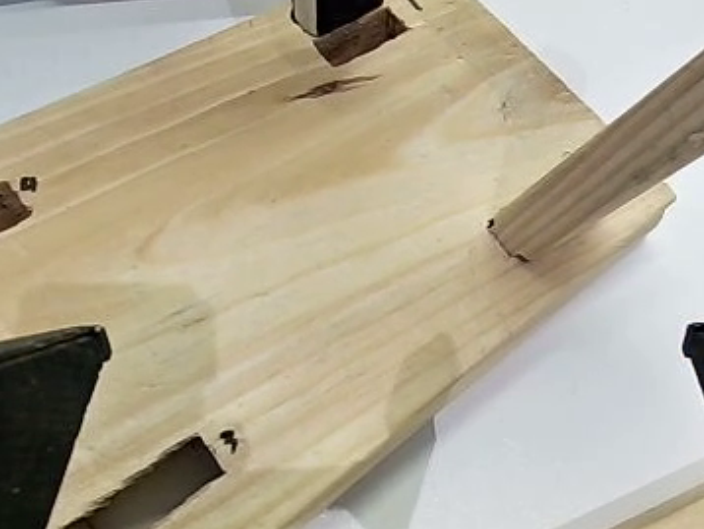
The distance between the lens and point <113, 103> is 20 centimeters.
From the camera's viewpoint, the farther of point <537, 48> and point <250, 486> is point <537, 48>.
Subtracting the depth of point <81, 510> from that of point <282, 235> gives 4 centimeters.
A string stretched from point <575, 317> to point <250, 486> would measure 12 centimeters.
In this image, the depth of point <575, 317> is roughly 20 centimeters.
The real-world distance between point <81, 510> and point <524, 126> is approximately 17 centimeters.
In this image, the depth of point <524, 126> is roughly 21 centimeters.
